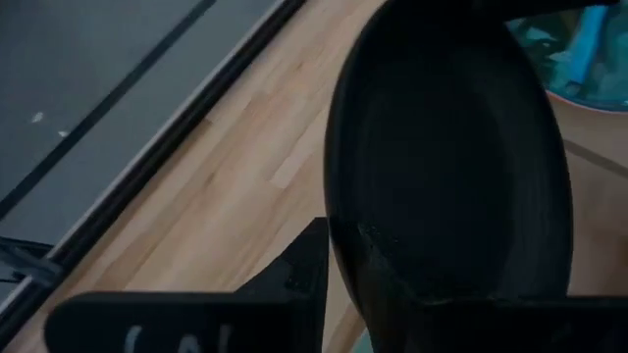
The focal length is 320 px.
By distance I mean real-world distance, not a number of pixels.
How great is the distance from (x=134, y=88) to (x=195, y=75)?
30.3 cm

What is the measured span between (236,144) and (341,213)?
341mm

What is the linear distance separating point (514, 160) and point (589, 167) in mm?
303

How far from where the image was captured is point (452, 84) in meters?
0.172

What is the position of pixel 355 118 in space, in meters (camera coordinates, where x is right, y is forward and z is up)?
(0.017, 0.136, 0.026)

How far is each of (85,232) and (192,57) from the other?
1449 mm

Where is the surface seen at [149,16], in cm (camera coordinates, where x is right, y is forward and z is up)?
(-91.1, 171.8, 89.5)

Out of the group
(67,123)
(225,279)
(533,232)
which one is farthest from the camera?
(67,123)

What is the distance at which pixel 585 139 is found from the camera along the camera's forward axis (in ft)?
0.808

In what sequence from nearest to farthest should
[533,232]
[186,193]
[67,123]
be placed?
[533,232]
[186,193]
[67,123]

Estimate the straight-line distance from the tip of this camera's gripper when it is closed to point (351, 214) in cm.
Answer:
1.0

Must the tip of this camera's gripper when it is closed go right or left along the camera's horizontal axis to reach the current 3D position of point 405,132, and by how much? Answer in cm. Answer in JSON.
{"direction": "right", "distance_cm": 3.3}

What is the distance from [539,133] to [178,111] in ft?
1.335

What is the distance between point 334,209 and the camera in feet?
0.355

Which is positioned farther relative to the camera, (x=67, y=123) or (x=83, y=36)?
(x=83, y=36)

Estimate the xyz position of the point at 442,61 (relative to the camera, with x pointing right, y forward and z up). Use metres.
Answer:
(0.067, 0.168, 0.063)

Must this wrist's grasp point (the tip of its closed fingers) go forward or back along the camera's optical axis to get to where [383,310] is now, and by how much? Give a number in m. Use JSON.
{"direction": "back", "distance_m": 0.034}

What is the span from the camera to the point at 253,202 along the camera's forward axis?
1.302 ft

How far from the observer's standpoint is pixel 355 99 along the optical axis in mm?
136

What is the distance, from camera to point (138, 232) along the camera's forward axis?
389mm

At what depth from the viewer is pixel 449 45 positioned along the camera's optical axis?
169mm

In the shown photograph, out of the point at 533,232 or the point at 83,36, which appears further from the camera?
the point at 83,36

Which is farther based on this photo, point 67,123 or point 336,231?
point 67,123

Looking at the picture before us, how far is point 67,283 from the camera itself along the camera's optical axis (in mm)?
369

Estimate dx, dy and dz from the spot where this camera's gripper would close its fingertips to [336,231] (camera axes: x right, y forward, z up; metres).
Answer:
(-0.004, -0.004, 0.002)

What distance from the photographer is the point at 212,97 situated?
0.440 m

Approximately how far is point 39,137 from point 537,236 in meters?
1.923
